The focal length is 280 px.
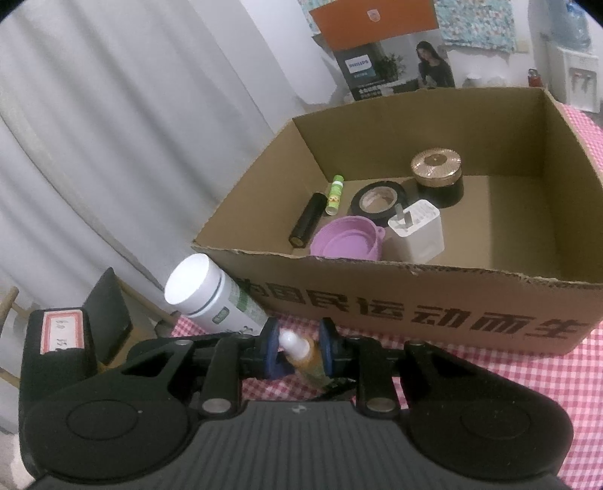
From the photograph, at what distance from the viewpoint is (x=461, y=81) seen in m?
1.228

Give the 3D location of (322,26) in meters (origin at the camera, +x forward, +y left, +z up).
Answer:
(0.786, -0.085, 0.851)

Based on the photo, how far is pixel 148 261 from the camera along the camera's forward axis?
1.082 meters

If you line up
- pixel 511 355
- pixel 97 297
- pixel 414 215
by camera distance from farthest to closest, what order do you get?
pixel 97 297
pixel 414 215
pixel 511 355

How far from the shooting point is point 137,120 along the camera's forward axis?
94.7 centimetres

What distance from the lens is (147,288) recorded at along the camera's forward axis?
3.459 feet

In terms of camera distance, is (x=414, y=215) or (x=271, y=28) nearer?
(x=414, y=215)

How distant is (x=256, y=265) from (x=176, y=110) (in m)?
1.205

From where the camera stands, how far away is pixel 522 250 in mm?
197

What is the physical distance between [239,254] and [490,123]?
276mm

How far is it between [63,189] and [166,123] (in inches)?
21.00

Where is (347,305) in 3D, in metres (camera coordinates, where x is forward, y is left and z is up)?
(0.194, -0.033, -0.034)

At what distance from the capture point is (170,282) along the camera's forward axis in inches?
8.91

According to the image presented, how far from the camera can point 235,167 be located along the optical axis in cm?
134.5

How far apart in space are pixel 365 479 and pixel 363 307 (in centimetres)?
15.6

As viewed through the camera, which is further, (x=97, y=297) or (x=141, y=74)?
(x=141, y=74)

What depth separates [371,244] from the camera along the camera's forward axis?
27.9 centimetres

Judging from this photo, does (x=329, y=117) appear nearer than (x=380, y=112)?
No

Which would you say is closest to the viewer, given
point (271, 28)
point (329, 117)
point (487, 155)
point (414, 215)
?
point (414, 215)

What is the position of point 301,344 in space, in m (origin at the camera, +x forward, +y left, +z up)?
(0.128, -0.001, -0.041)

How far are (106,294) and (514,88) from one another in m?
1.016

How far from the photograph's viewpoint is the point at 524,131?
201mm

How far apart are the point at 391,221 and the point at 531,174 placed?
0.197 meters
